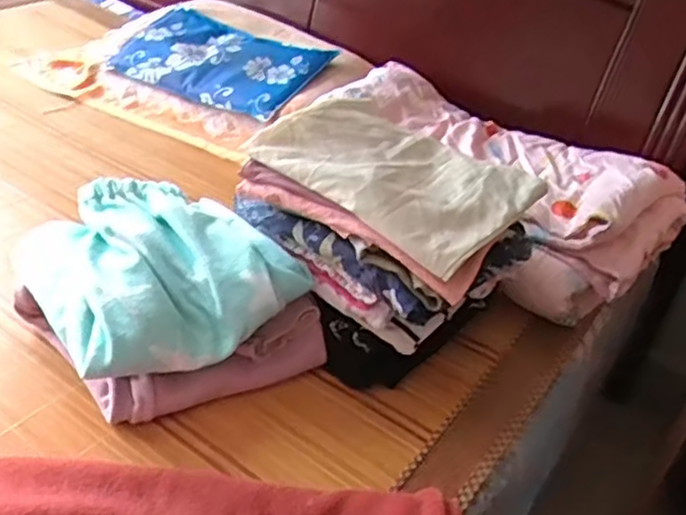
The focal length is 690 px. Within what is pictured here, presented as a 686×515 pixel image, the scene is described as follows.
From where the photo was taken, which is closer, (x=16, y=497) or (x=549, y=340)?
(x=16, y=497)

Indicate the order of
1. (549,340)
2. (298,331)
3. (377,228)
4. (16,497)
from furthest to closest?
1. (549,340)
2. (298,331)
3. (377,228)
4. (16,497)

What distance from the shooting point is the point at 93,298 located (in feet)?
2.139

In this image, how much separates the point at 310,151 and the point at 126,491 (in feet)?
1.176

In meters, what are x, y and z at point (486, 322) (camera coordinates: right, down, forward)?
(0.170, 0.076, 0.822)

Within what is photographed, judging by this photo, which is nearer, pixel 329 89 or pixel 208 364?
pixel 208 364

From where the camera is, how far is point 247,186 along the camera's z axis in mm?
696

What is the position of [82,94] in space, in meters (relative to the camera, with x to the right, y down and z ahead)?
(-0.461, -0.288, 1.229)

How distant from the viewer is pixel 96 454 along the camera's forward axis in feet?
2.070

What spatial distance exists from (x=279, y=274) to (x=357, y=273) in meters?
0.077

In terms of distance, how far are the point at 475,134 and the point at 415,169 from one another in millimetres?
315

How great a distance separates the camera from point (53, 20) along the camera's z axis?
4.727 ft

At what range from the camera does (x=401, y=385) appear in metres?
0.744

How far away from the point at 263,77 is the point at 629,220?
0.617 meters

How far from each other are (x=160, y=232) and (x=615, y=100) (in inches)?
29.86

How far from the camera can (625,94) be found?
106.0 centimetres

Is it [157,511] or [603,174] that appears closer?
[157,511]

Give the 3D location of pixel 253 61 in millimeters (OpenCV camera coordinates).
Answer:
(-150, -328, 1165)

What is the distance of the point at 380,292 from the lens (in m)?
0.661

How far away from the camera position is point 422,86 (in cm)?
111.1

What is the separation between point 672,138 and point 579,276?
1.140ft

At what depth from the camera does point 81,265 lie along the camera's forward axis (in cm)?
69.9

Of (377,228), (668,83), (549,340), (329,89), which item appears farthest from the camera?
(329,89)
